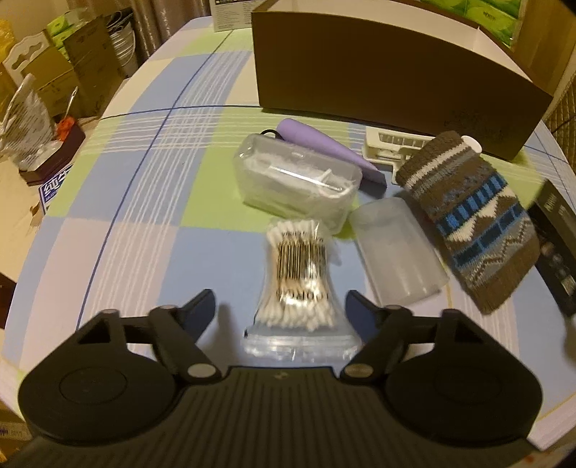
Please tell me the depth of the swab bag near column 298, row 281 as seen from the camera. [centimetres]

That's 16.1 centimetres.

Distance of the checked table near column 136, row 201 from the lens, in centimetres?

Close to 22.6 centimetres.

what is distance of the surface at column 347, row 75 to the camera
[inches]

It's 9.0 inches away.

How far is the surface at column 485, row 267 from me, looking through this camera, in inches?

6.1 inches.

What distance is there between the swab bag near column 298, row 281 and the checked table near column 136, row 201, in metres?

That's roughly 0.170 metres.

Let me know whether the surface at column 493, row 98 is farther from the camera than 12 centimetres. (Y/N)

Y

